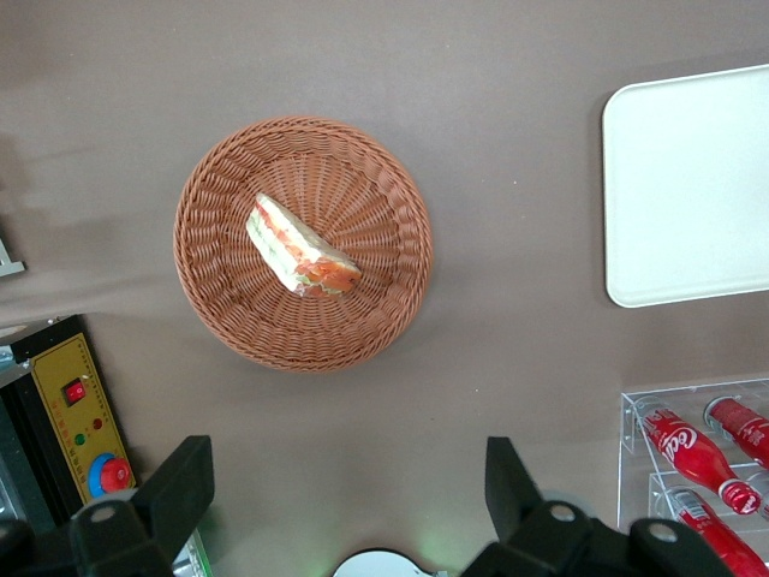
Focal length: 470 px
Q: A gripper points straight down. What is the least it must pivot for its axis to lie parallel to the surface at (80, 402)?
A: ~2°
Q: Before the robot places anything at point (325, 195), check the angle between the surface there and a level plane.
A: ~3°
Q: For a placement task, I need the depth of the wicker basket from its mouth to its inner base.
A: ~4.1 cm
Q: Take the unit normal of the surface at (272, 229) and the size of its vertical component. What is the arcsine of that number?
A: ~42°
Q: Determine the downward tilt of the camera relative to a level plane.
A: ~76°
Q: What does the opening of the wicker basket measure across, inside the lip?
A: ~27.2 cm
